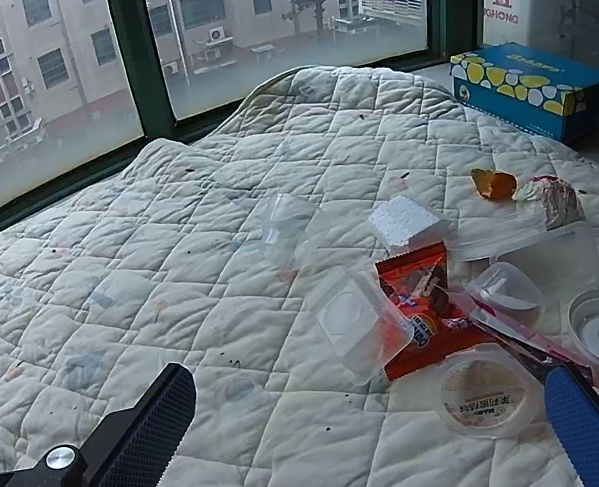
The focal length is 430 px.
- Estimate how far the spot at column 5, row 196 lies from the spot at column 42, row 301 in the physical scene.
A) 33.3 cm
B) 20.4 cm
- A
- Depth estimate for the spot at column 457, row 98, please.
A) 249.0 cm
B) 127.1 cm
C) 33.1 cm
D) 64.9 cm
- D
- distance camera the spot at column 461, row 2
A) 76.0 cm
B) 48.0 cm
C) 30.4 cm
D) 19.2 cm
- A
- Roughly how far is the spot at column 465, row 418 from the spot at column 461, row 2 in the actual scene?
A) 45.1 cm
B) 84.0 cm
- B
- What's the depth to the spot at column 465, row 418?
A) 12.9 cm
B) 24.8 cm
- B
